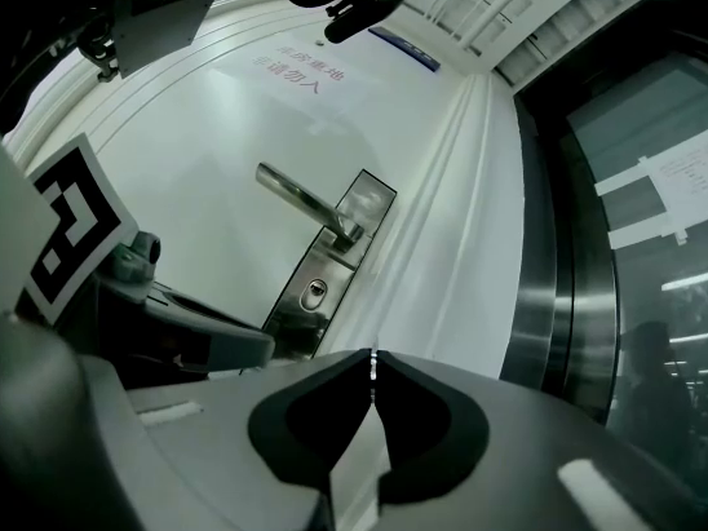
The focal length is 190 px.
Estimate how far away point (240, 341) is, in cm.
9.9
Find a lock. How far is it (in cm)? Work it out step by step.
Position in the image: (314, 292)
Opposite edges: (305, 308), (322, 282)
Apparent size = sqrt((322 - 305)**2 + (308 - 282)**2) = 31 px
True size ~ 3.7 cm
Distance = focal length * true size / apparent size = 190 * 3.7 / 31 = 22.7 cm
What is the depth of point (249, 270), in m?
0.21
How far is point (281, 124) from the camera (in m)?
0.26
